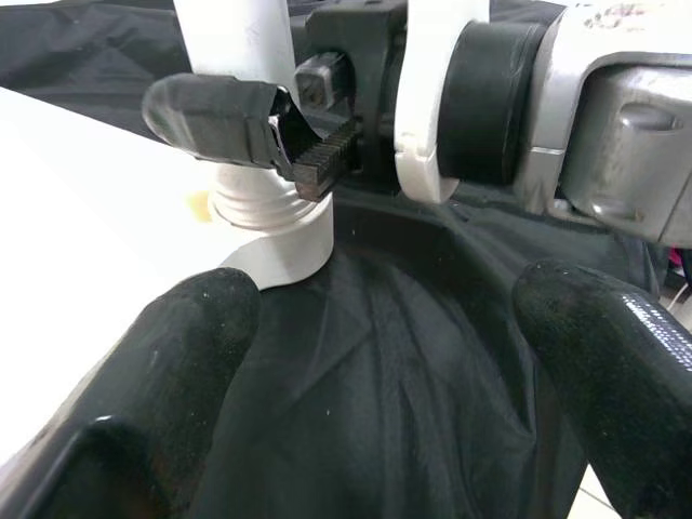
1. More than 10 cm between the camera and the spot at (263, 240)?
yes
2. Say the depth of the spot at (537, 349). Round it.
9 cm
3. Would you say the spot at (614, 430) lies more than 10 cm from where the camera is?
no
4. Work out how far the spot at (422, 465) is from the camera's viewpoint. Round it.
15 cm
